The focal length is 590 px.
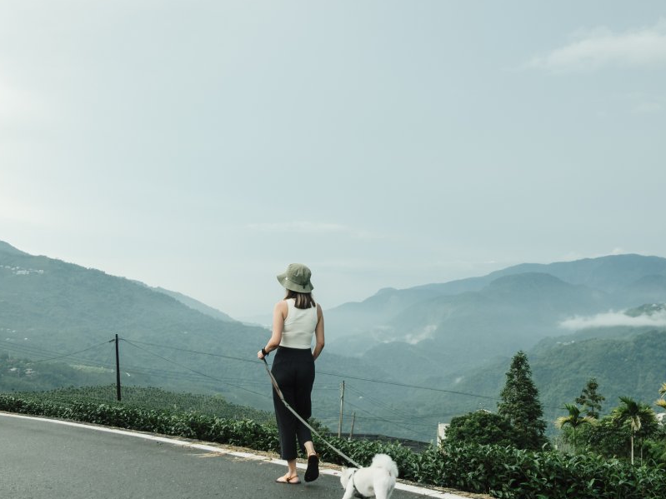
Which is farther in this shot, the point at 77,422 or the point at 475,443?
the point at 77,422

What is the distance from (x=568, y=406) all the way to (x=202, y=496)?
44.7 meters

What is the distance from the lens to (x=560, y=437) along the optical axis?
60996mm

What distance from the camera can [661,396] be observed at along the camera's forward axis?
3826cm

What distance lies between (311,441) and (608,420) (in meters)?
52.4

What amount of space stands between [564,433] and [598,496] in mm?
52220

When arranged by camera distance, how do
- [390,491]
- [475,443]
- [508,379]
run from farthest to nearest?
[508,379], [475,443], [390,491]

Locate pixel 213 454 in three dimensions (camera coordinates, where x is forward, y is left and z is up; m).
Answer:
(7.02, 1.43, -2.47)

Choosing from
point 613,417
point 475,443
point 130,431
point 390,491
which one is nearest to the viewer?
point 390,491

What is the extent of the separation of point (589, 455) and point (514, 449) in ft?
2.26

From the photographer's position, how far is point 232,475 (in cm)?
594

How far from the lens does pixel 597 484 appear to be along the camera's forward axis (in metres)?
4.62

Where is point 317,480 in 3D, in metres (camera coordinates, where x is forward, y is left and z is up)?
(5.76, 0.16, -2.31)

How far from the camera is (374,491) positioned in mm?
4555

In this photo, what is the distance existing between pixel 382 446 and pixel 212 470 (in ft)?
6.00

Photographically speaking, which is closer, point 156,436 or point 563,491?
point 563,491

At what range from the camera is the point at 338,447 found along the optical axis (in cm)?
664

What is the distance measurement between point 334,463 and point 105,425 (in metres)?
5.16

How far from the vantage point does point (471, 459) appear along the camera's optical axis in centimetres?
543

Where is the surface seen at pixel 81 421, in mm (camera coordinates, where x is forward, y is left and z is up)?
(10560, 4471, -3074)

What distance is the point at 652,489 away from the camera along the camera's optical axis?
4318mm

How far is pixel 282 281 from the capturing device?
5752mm

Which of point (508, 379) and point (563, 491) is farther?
point (508, 379)
